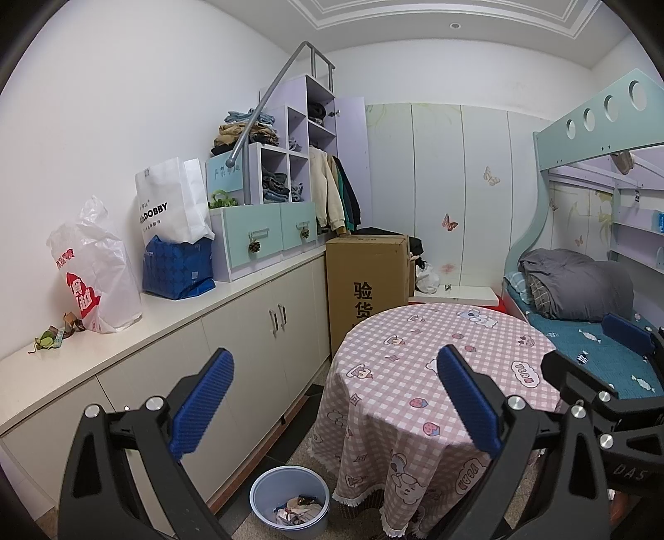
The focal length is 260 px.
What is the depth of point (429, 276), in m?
1.76
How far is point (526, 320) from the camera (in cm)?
118.7
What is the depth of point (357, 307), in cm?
147.5
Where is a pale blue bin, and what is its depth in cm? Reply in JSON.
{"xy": [280, 484], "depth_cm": 65.8}
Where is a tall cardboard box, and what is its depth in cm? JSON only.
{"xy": [367, 268], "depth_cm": 139.1}
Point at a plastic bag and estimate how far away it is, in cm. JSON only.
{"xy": [169, 188], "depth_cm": 72.0}
